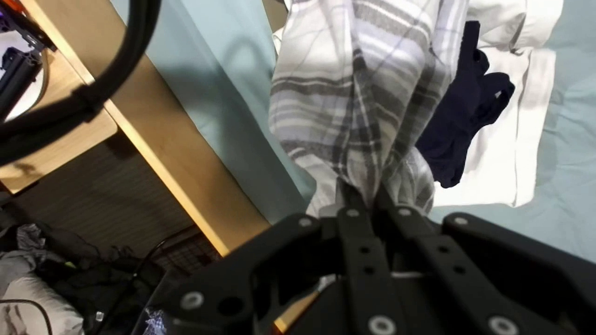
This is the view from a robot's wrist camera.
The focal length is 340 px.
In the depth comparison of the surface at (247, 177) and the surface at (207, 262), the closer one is the surface at (247, 177).
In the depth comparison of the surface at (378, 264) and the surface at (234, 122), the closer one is the surface at (378, 264).
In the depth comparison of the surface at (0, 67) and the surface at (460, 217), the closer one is the surface at (460, 217).
